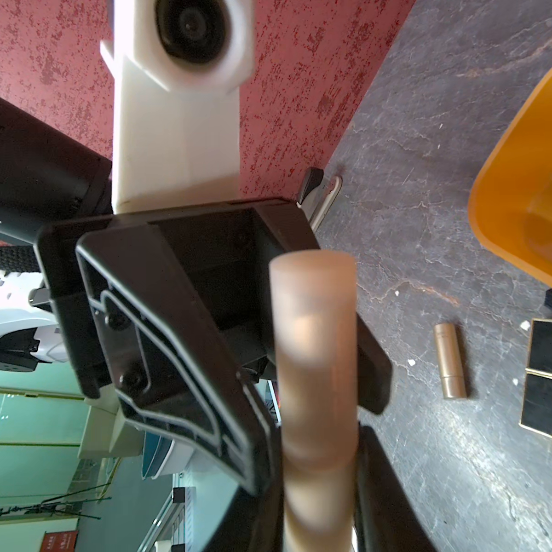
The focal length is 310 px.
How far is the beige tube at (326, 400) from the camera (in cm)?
7.8
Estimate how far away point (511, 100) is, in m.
0.329
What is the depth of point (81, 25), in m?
0.458
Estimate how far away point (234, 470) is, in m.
0.073
